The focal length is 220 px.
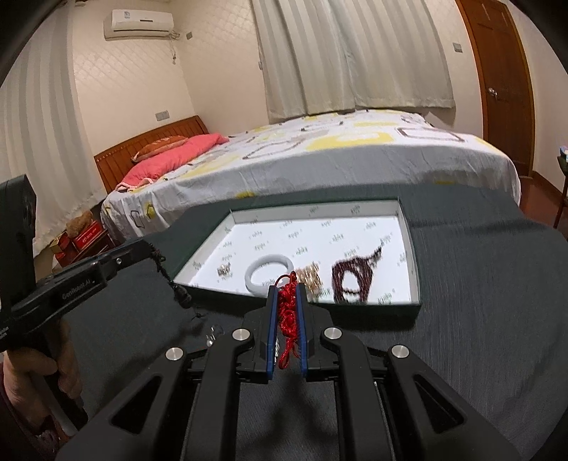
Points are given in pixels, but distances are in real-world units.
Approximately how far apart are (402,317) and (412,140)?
49.6 centimetres

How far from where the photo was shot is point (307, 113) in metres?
1.698

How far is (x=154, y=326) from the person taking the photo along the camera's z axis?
0.860ft

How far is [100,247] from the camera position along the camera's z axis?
2.948ft

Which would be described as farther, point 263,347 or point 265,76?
point 265,76

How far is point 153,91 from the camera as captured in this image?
146.6 cm

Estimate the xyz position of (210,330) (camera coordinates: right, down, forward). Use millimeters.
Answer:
(-94, 114, 242)

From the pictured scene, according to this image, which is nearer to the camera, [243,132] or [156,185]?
[156,185]

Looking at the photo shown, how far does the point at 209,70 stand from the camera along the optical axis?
1677 millimetres

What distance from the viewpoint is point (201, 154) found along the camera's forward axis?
56.01 inches

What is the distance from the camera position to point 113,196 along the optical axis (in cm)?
105.4

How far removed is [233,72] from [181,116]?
714 mm

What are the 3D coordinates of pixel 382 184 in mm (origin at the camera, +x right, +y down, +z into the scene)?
(235, -132, 488)

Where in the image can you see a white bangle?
(270, 273)

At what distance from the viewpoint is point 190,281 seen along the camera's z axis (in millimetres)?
331

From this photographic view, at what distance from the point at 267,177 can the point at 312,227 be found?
0.311 meters

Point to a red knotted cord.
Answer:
(288, 312)

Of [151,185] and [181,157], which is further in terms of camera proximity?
[181,157]

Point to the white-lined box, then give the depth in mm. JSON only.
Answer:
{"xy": [409, 255], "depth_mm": 239}

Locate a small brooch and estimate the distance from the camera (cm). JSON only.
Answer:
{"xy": [224, 271], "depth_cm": 32.6}

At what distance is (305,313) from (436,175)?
54.4cm
